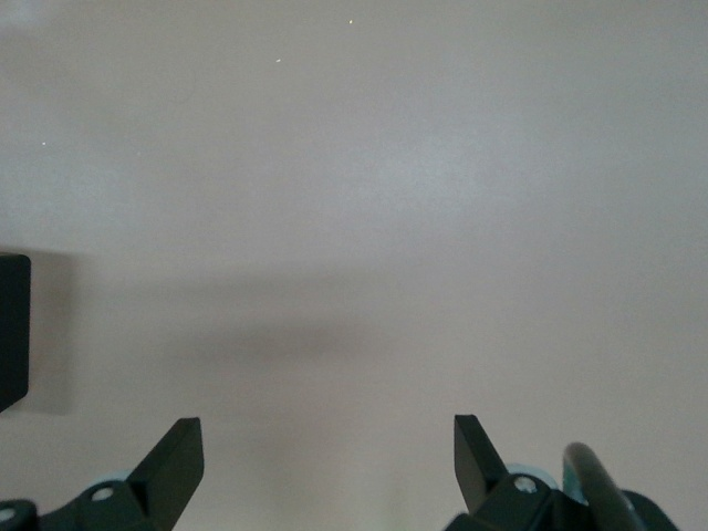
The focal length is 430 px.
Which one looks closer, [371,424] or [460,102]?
[460,102]

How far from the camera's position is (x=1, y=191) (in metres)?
0.621

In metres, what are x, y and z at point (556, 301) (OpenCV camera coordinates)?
(0.294, 0.050, 0.626)

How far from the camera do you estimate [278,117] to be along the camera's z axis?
60.3cm

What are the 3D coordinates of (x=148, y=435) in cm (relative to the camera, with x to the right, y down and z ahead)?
(-32.3, 26.1, 66.0)

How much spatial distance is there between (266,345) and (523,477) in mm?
558

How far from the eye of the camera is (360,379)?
64.4 centimetres

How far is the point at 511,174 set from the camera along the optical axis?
23.87 inches

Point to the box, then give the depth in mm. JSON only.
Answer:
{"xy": [12, 332], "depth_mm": 603}

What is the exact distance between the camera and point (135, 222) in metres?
0.623

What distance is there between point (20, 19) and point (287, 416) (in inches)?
26.79

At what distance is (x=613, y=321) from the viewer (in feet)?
2.060

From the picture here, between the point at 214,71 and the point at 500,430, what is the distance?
674mm

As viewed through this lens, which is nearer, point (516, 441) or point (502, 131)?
point (502, 131)

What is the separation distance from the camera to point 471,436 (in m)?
0.133

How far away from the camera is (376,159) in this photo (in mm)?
608

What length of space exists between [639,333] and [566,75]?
388mm

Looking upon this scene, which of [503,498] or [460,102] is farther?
[460,102]
